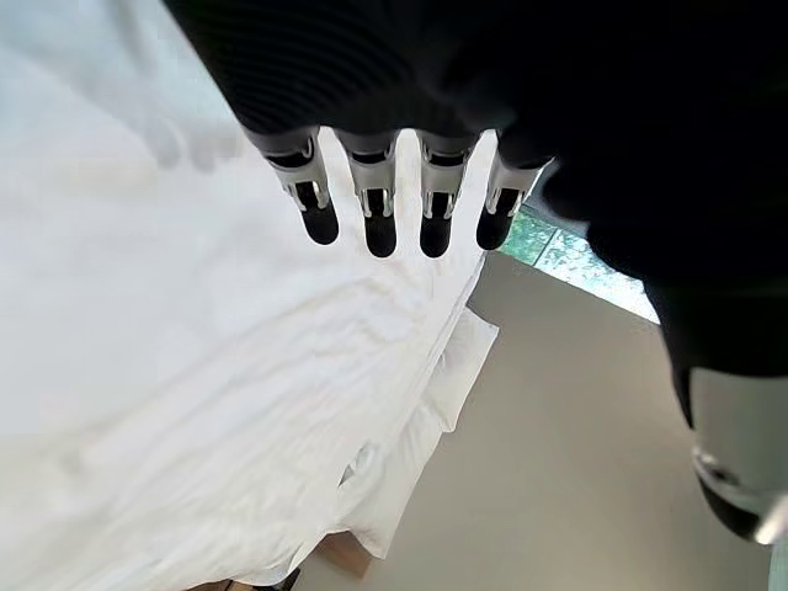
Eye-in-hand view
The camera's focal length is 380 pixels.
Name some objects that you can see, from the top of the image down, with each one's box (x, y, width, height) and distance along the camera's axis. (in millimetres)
1. white bed sheet: [0, 0, 494, 591]; 248 mm
2. white pillow: [424, 309, 75, 123]; 1374 mm
3. white bed sheet: [341, 309, 158, 250]; 1288 mm

